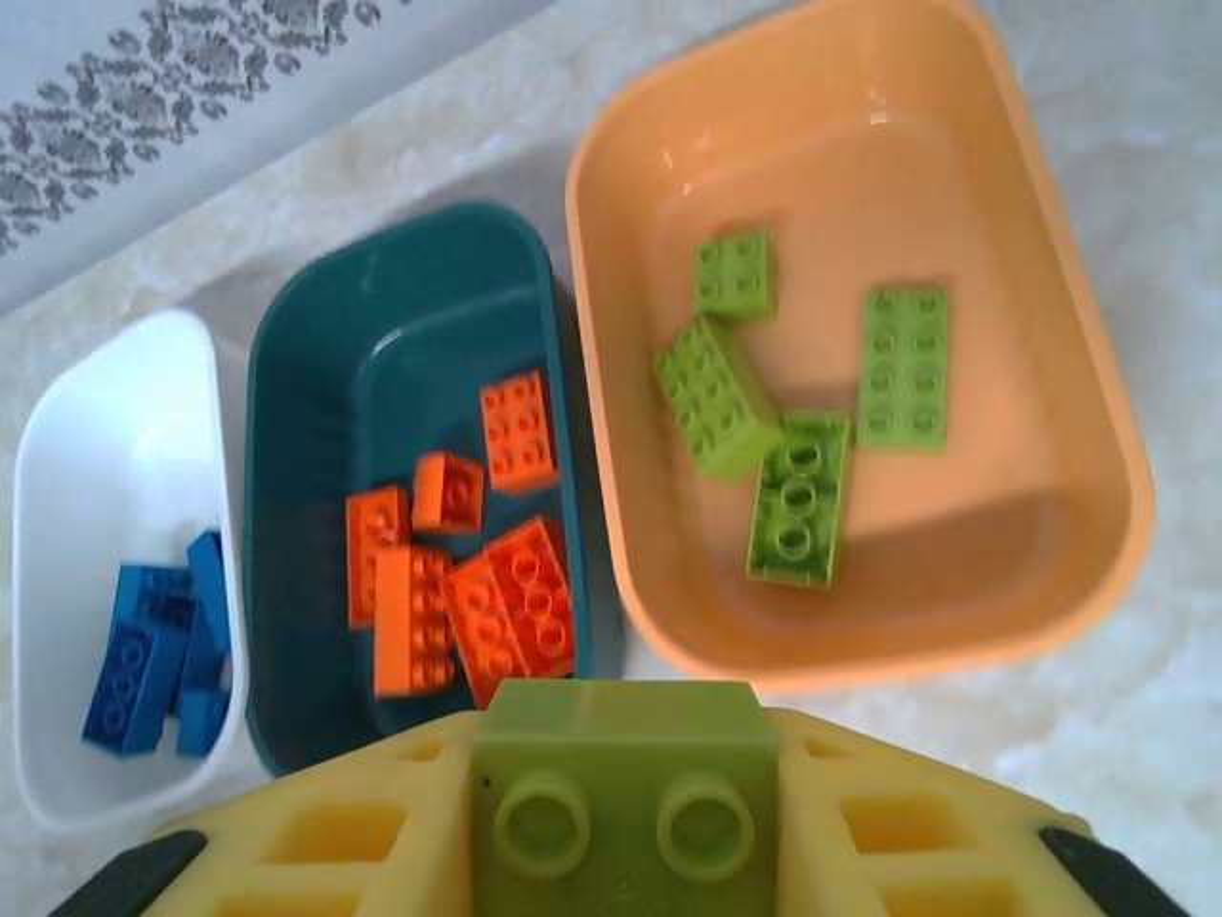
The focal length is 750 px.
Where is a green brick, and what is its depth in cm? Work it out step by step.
Pixel: (736, 266)
Endpoints: (737, 235), (737, 318)
Size in pixels = 318 − 235 = 83 px
Actual size ≈ 3.4 cm
Distance from the camera = focal length × actual size / size in pixels = 750 × 3.4 / 83 = 30.7 cm
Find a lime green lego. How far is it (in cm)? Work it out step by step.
Pixel: (722, 411)
Endpoints: (677, 419), (757, 379)
Size in pixels = √((757 − 677)² + (419 − 379)²) = 89 px
Actual size ≈ 3.6 cm
Distance from the camera = focal length × actual size / size in pixels = 750 × 3.6 / 89 = 30.3 cm
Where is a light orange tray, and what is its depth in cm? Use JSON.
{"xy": [850, 128], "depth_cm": 32.7}
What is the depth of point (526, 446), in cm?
33.7
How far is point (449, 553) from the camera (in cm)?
36.1
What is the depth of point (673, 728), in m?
0.078
